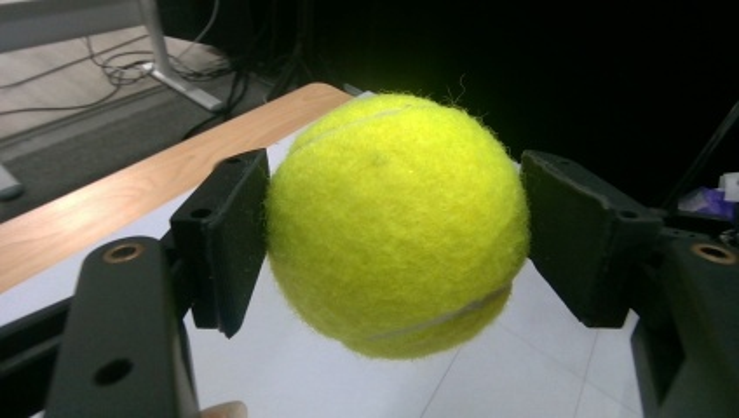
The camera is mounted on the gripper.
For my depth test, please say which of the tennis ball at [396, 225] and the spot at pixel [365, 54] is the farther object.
The spot at pixel [365, 54]
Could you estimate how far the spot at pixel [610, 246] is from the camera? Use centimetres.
7.7 cm
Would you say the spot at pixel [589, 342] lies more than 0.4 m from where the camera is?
No
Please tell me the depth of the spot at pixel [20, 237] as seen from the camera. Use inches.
13.6 in
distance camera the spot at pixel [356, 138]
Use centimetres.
9.2 cm
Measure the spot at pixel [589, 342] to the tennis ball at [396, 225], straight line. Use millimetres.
326 mm
